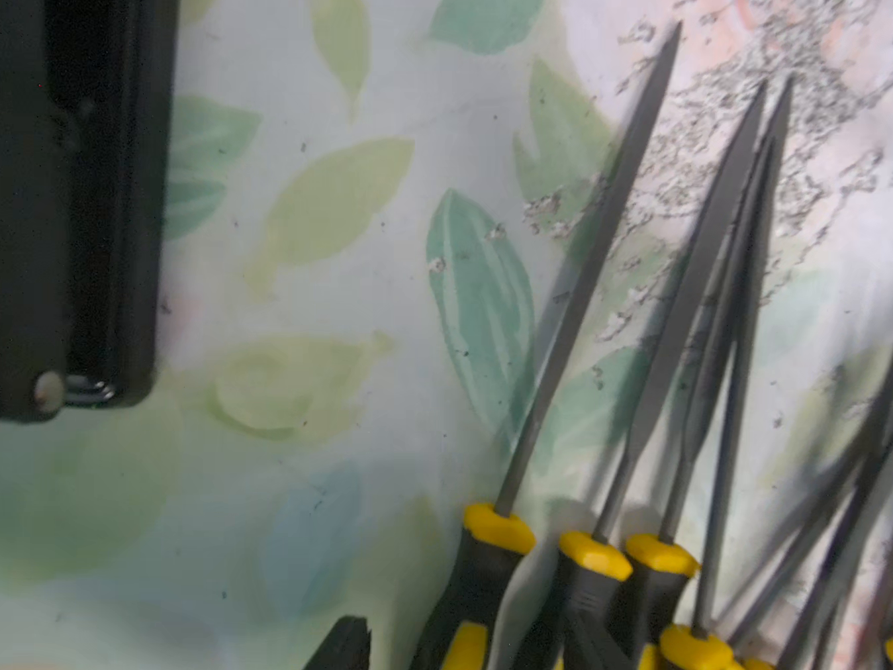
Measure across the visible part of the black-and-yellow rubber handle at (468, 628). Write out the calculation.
True span ~ 1.5 cm
Opposite edges: (431, 615), (492, 637)
Span in the image = sqrt((492 - 431)**2 + (637 - 615)**2) = 65 px
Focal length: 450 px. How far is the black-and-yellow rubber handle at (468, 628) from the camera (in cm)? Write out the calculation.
Distance from the camera = focal length * true span / span in the image = 450 * 1.5 / 65 = 10.4 cm
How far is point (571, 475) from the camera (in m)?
0.110
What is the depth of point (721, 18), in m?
0.104
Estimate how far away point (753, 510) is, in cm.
12.2
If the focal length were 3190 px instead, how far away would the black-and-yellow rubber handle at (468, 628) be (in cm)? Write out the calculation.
Distance from the camera = focal length * true span / span in the image = 3190 * 1.5 / 65 = 73.6 cm
